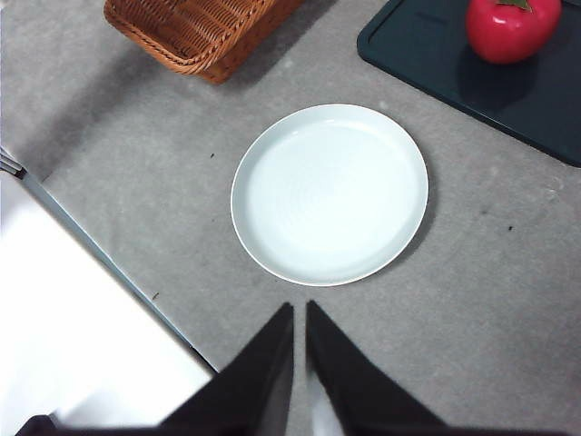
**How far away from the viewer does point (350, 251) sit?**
368 mm

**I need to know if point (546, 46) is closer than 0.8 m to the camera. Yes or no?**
yes

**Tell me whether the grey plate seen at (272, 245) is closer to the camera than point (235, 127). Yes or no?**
yes

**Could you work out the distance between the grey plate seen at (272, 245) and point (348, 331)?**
105 mm

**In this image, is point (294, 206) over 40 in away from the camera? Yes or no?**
no

